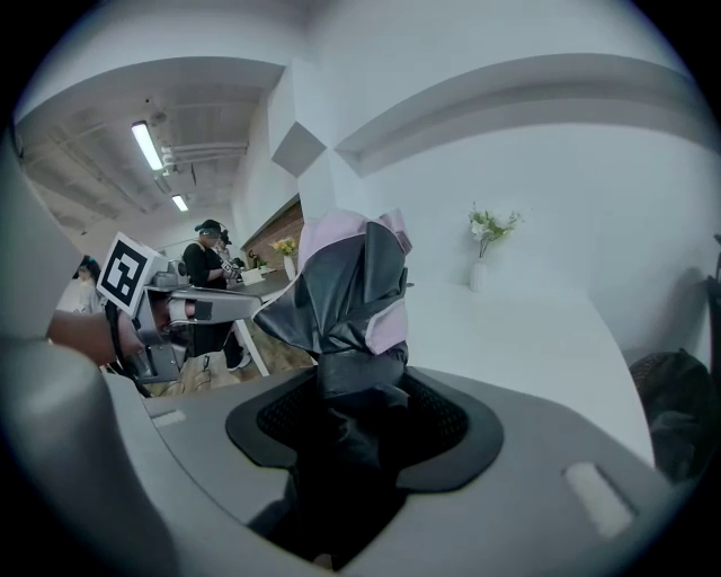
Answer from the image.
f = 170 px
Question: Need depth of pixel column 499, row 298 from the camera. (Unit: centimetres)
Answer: 47.6 cm

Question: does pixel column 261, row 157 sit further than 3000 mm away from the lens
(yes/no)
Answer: no

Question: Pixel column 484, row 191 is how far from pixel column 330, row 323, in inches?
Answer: 26.9 in

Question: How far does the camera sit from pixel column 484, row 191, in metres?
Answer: 0.473 m

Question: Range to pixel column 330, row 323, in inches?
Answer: 3.7 in

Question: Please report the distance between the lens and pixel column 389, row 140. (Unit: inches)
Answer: 25.7 in

